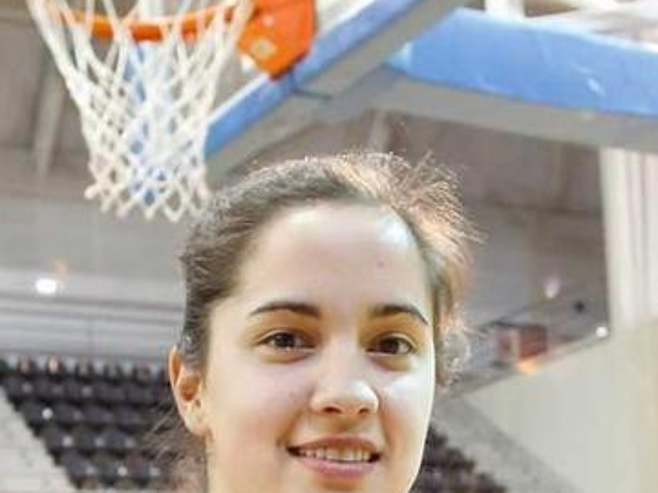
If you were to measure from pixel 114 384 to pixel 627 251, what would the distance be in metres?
5.92

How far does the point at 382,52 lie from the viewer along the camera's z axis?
5360mm

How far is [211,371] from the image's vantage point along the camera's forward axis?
144 cm

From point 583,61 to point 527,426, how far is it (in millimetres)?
12143

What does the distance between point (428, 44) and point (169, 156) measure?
142 centimetres

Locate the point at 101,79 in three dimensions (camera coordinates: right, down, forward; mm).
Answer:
(-880, -647, 6715)

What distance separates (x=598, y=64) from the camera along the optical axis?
5493 millimetres

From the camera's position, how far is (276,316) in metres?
1.39

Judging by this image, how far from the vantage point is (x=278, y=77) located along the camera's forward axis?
5924 millimetres

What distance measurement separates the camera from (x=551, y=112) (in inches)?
218

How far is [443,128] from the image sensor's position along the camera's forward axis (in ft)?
61.6

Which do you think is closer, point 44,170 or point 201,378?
point 201,378

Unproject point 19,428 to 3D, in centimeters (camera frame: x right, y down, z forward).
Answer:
(-285, 168, 1583)

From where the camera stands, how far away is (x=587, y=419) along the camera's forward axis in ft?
53.6

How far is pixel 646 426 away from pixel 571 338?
5837 mm

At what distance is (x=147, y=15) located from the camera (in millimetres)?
6511

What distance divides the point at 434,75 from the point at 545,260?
14684 mm

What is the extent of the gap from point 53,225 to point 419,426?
55.7ft

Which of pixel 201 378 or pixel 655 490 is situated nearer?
pixel 201 378

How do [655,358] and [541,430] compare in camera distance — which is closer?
[655,358]

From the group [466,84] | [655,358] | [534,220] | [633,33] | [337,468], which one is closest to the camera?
[337,468]

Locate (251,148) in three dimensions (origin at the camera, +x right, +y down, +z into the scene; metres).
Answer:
(-0.28, -0.36, 6.29)

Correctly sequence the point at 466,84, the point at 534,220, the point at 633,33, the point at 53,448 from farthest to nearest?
1. the point at 534,220
2. the point at 53,448
3. the point at 633,33
4. the point at 466,84
